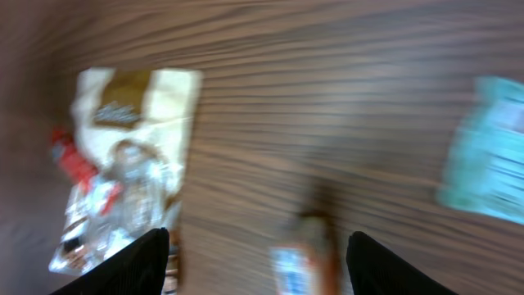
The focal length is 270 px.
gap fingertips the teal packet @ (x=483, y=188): 15 centimeters
